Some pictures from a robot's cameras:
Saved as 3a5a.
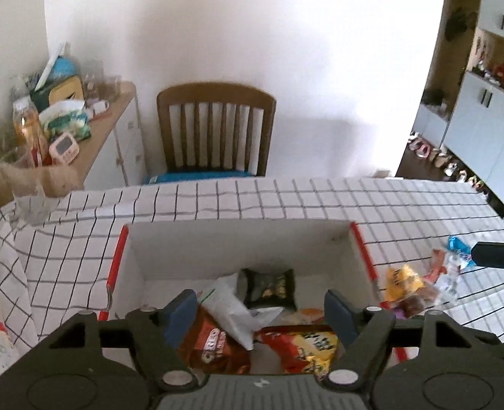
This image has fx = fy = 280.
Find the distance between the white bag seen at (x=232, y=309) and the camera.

Approximately 25.5 centimeters

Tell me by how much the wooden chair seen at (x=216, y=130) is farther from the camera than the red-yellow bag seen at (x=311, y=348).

Approximately 82.4 centimeters

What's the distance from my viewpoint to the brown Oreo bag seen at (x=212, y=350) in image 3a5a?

Approximately 23.9 centimeters

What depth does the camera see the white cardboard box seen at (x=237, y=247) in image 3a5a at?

Approximately 33.1 centimeters

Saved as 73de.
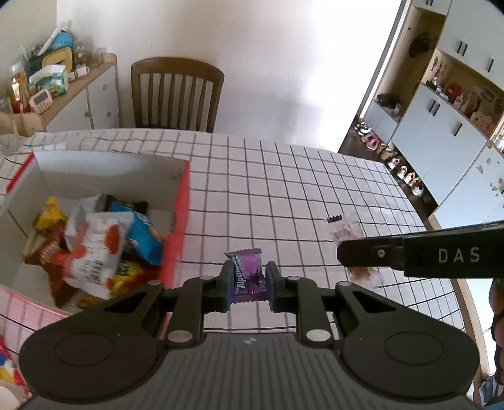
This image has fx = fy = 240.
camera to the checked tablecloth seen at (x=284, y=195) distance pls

Approximately 42.6 centimeters

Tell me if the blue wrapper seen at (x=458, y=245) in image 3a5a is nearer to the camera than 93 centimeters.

Yes

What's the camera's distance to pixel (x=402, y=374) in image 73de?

Approximately 3.7 centimeters

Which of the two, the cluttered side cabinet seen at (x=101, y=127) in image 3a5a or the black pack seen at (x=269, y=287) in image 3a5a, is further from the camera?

The cluttered side cabinet

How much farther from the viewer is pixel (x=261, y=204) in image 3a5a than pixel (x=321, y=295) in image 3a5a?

Approximately 13.6 centimeters

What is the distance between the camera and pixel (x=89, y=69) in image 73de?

Approximately 65.7 centimeters

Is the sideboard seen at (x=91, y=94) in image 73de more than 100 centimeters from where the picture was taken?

No

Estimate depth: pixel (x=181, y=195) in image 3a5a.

Approximately 49.5 centimeters

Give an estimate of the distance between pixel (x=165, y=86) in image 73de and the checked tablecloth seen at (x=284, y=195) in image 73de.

Approximately 84.0 centimeters

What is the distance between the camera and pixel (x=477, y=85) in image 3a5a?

Approximately 163.0 centimeters

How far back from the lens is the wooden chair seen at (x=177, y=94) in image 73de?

Approximately 93.7 centimeters

